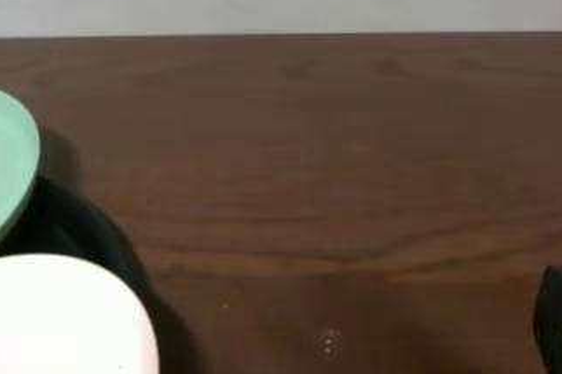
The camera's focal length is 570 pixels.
Question: To grab the white plate at (51, 327), do I steer left or right?
Answer: Left.

Question: In gripper-forward terms, how far away is the white plate at (51, 327) from the tips in cm?
Answer: Approximately 12.8 cm.

Question: How far do you have to raise or lower the gripper, in its own frame, to point straight at the white plate at (51, 327) in cm?
Answer: 12.9 cm down.

